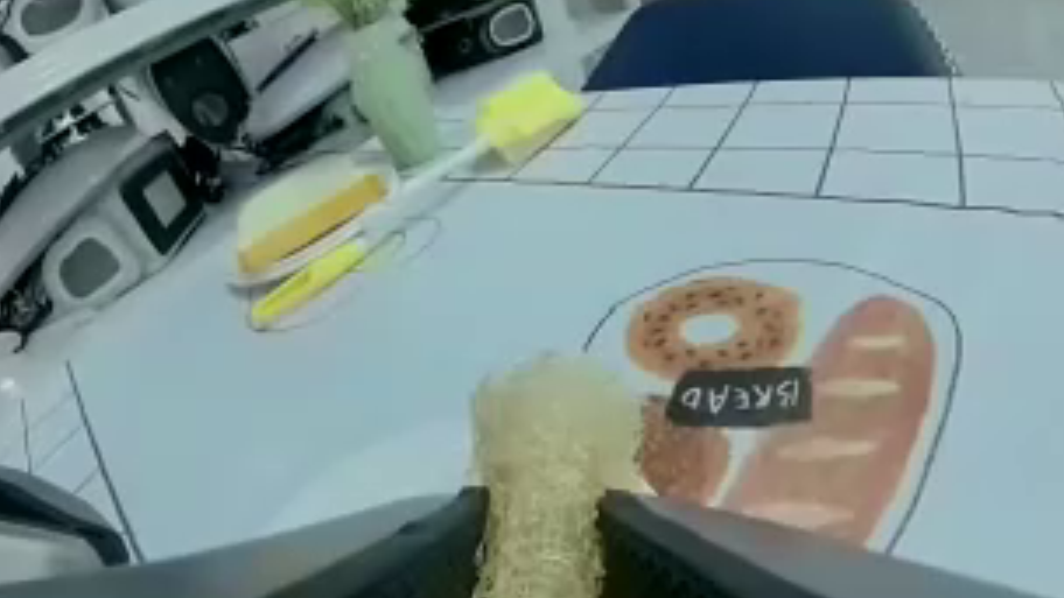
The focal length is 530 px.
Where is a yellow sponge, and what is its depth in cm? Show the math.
Position in the image: (334, 190)
Edges: (238, 244), (368, 168)
Size in the image = √((368 − 238)² + (244 − 168)²) = 151 px
Real size ≈ 10.4 cm
Distance from the camera = focal length × real size / size in the image = 530 × 10.4 / 151 = 36.5 cm
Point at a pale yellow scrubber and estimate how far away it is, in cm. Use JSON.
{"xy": [558, 428], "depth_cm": 10.5}
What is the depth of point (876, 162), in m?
0.251
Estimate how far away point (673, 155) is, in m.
0.326
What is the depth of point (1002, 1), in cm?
245.8
